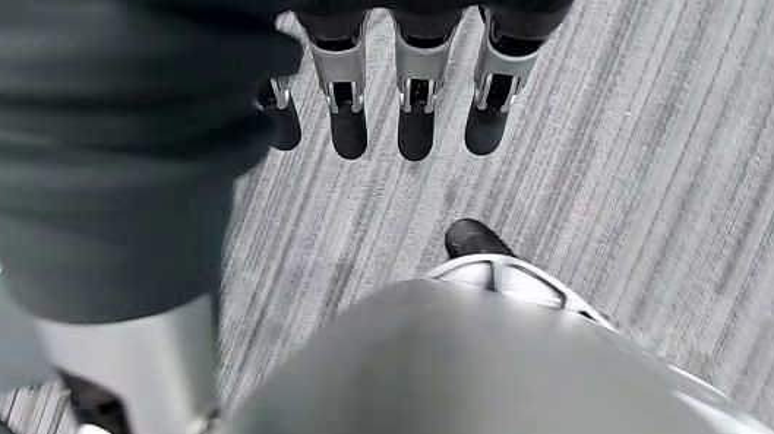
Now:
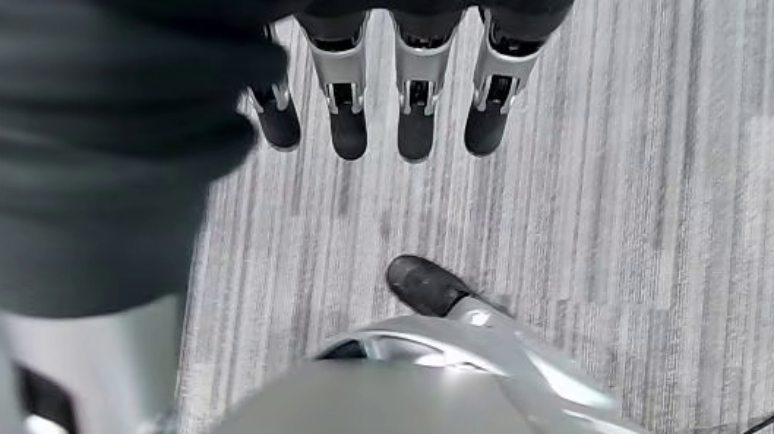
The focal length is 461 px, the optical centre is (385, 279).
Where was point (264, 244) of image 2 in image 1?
[330, 179]
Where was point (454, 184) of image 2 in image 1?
[532, 171]
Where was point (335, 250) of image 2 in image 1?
[396, 204]
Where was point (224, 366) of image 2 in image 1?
[264, 282]
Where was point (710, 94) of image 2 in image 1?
out of view
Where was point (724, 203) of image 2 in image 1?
out of view
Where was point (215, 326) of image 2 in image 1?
[265, 243]
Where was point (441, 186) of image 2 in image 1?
[518, 169]
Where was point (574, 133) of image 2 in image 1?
[672, 152]
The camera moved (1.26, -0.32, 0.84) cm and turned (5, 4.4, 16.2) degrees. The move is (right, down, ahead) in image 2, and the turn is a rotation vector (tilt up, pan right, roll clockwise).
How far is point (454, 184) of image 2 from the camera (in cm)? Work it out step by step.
Match in image 1: (532, 171)
Lens distortion: small
Corrected for the turn = (532, 171) rotated by (-5, -4.4, -16.2) degrees = (463, 184)
Disparity in x = 463 − 454 = 9 px, too small to triangulate
Estimated depth ≈ 60.4 cm
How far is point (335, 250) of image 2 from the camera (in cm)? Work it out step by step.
Match in image 1: (396, 204)
Lens distortion: small
Corrected for the turn = (396, 204) rotated by (-5, -4.4, -16.2) degrees = (345, 249)
Disparity in x = 345 − 335 = 10 px
Pixels from centre = 345 − 385 = -40 px
Depth = (focal length × move right − pixels from centre × move ahead) ÷ disparity = (461 × 1.26 − (-40) × 0.84) ÷ 10 = (580.86 − (-33.6)) ÷ 10 = 614.46 ÷ 10 = 61.4 cm
